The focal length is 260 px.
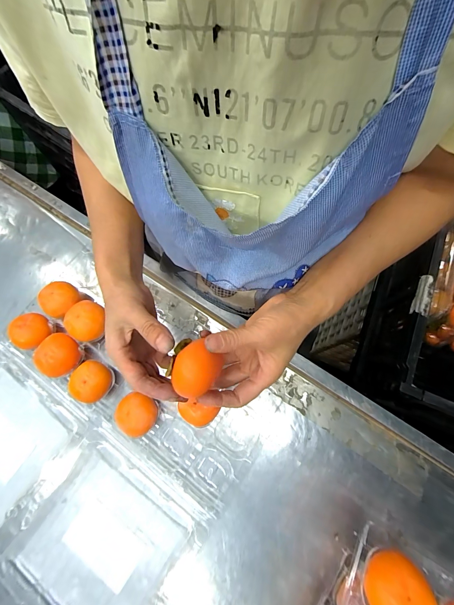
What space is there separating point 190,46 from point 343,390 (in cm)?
39.7

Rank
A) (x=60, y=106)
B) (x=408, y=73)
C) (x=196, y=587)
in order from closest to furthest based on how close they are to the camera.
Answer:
(x=408, y=73)
(x=60, y=106)
(x=196, y=587)

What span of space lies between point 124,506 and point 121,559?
0.187ft

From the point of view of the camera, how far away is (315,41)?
0.125m

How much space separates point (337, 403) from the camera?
1.282ft

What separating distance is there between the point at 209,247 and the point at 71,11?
0.579 feet

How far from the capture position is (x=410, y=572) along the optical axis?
232 millimetres

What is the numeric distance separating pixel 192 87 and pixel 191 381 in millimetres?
207

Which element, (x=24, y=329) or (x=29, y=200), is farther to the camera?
(x=29, y=200)

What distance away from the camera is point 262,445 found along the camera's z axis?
0.379 metres

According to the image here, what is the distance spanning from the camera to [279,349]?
0.243 m

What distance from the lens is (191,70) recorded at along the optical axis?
0.149 m

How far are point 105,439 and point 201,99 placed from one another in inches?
16.17

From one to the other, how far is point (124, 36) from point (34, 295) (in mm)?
431

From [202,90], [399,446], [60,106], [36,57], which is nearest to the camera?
[202,90]

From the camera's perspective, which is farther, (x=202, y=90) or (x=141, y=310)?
(x=141, y=310)

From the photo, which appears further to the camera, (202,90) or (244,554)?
(244,554)

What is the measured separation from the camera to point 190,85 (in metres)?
0.155

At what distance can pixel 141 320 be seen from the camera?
0.238 metres

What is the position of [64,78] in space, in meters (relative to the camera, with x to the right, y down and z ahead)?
(-0.127, -0.175, 0.207)

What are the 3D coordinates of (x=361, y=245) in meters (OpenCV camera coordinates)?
(0.134, -0.057, 0.263)

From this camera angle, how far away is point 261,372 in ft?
0.822

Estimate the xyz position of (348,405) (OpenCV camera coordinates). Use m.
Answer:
(0.178, 0.152, 0.389)
